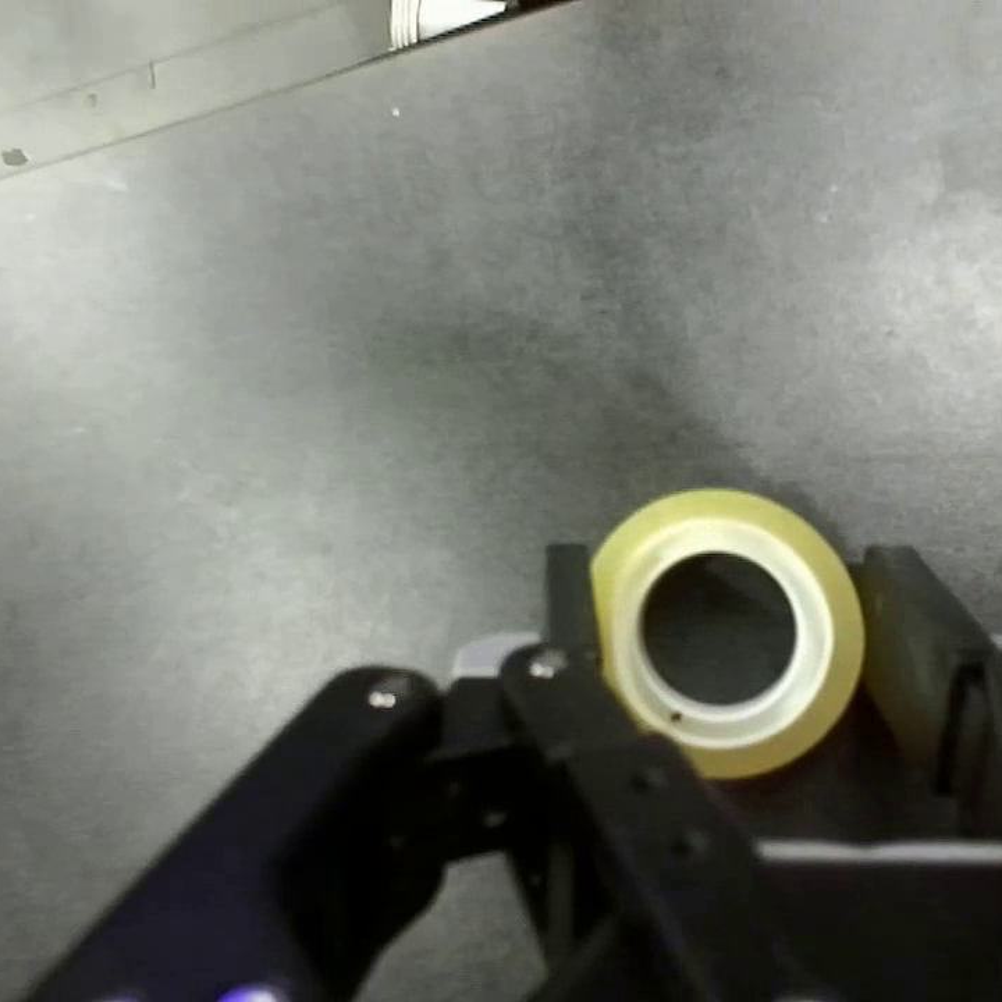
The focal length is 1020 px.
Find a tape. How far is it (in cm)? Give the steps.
Pixel: (743, 739)
Opposite edges: (712, 491), (751, 773)
Size in the image = sqrt((751 - 712)**2 + (773 - 491)**2) = 285 px
Physical size ~ 4.6 cm
Distance = focal length * physical size / size in the image = 1020 * 4.6 / 285 = 16.5 cm
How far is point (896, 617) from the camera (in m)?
0.152
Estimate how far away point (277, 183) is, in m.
0.203
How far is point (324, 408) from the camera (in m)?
0.197
